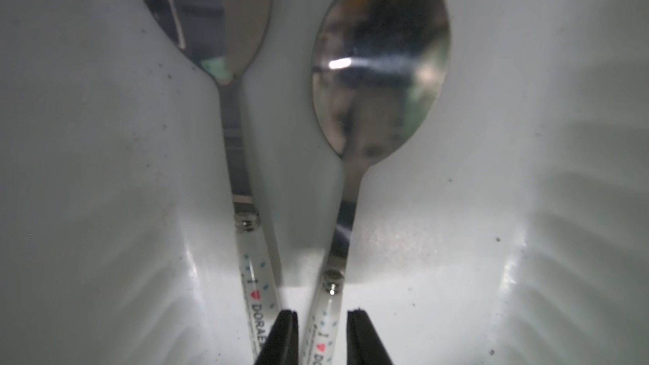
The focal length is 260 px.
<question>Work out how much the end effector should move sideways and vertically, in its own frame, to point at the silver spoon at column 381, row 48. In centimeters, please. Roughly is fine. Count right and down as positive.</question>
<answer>[2, -9]</answer>
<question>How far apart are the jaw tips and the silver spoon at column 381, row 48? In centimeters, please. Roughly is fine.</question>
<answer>9</answer>
